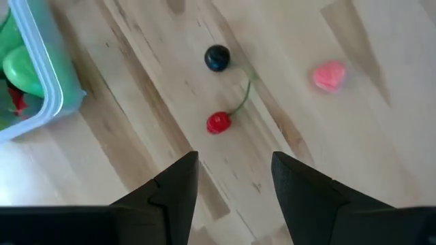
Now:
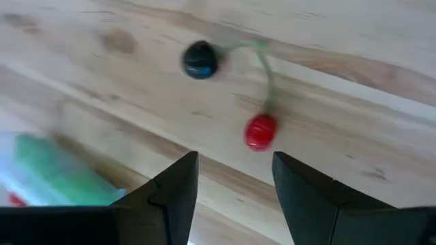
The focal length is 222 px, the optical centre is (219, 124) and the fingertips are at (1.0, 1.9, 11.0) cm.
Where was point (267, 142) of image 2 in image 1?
[217, 132]
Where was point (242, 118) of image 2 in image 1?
[212, 108]
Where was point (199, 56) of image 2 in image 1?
[219, 55]
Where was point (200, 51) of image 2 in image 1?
[222, 53]
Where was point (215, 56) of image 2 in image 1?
[227, 63]
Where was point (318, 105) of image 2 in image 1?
[257, 131]
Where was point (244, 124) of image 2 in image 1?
[212, 112]
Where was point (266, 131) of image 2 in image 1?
[221, 125]
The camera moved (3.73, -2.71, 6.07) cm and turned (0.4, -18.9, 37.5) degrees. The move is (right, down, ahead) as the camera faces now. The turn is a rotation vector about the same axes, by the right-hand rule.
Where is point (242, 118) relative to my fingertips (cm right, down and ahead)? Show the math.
Match in image 1: (212, 108)
Lens distortion: small
Corrected for the turn = (212, 108) rotated by (-0.4, 18.9, -37.5) degrees = (273, 93)
Parallax in x = 273 - 242 = 31 px
Pixels from centre = 273 - 219 = 54 px
Depth = (focal length * move right - pixels from centre * move ahead) / parallax = (222 * 3.73 - 54 * 6.07) / 31 = (828.06 - 327.78) / 31 = 500.28 / 31 = 16.1 cm
Right of the camera = (x - centre x) * depth / focal length = (242 - 219) * 16.1 / 222 = 1.7 cm
Down from the camera = (y - centre y) * depth / focal length = (118 - 124) * 16.1 / 222 = -0.4 cm
From the fingertips = (right, down, depth) - fingertips = (1.7, -0.4, 16.1) - (1.0, 1.9, 11.0) = (0.7, -2.3, 5.1) cm
Is that point where the fingertips would close? no
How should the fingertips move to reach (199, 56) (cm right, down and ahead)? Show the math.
Match in image 1: (219, 55)
Lens distortion: small
Corrected for the turn = (219, 55) rotated by (-0.4, 18.9, -37.5) degrees = (246, 46)
Parallax in x = 246 - 199 = 47 px
Pixels from centre = 246 - 219 = 27 px
Depth = (focal length * move right - pixels from centre * move ahead) / parallax = (222 * 3.73 - 27 * 6.07) / 47 = (828.06 - 163.89) / 47 = 664.17 / 47 = 14.1 cm
Right of the camera = (x - centre x) * depth / focal length = (199 - 219) * 14.1 / 222 = -1.3 cm
Down from the camera = (y - centre y) * depth / focal length = (56 - 124) * 14.1 / 222 = -4.3 cm
From the fingertips = (right, down, depth) - fingertips = (-1.3, -4.3, 14.1) - (1.0, 1.9, 11.0) = (-2.3, -6.2, 3.1) cm
Is that point where the fingertips would close? no
